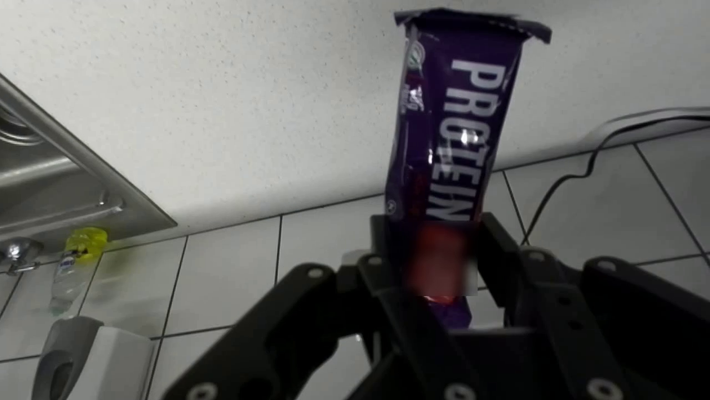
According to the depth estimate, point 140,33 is 18.3 inches from the camera.
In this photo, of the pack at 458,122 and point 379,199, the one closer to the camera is the pack at 458,122.
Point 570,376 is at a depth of 2.9 inches.
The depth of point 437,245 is 5.9 inches.
